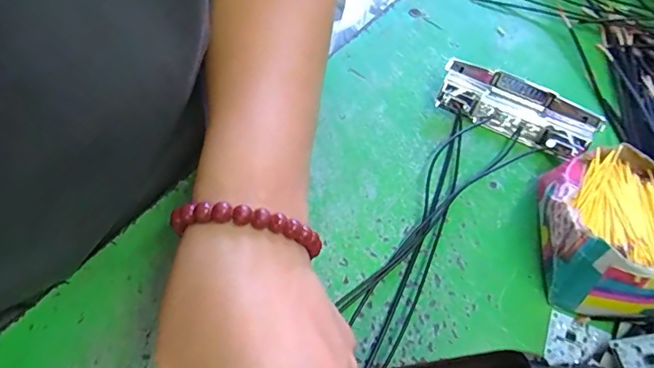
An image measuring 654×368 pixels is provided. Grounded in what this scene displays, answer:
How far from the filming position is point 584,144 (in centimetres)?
27.8

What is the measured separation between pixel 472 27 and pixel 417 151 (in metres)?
0.127

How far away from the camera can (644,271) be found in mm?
208

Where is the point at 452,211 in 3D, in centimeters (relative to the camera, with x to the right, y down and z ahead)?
(7.3, 1.6, 26.7)

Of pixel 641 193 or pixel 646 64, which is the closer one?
pixel 641 193

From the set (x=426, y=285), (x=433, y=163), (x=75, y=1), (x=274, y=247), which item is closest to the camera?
(x=75, y=1)

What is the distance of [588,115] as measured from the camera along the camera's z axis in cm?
28.6

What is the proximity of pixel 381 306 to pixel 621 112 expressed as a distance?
0.214 m

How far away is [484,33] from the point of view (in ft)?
1.133

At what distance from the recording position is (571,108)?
0.966 feet

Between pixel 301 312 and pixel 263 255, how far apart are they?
0.026m

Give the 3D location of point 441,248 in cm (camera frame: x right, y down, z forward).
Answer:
(6.4, 3.6, 25.7)

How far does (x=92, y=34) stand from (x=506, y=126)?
24.1cm

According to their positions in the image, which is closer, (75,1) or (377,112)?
(75,1)

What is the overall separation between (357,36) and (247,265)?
0.220 metres

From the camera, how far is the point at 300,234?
0.192 metres

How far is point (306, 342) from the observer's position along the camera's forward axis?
6.63 inches

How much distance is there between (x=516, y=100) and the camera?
30.1 centimetres

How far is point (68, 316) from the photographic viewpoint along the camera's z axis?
22.6cm

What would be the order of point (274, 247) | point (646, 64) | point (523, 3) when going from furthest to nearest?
1. point (523, 3)
2. point (646, 64)
3. point (274, 247)

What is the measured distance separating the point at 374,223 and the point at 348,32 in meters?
0.158

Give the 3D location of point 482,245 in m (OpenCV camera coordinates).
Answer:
(0.088, 0.035, 0.260)

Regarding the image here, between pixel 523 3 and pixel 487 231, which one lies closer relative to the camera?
pixel 487 231
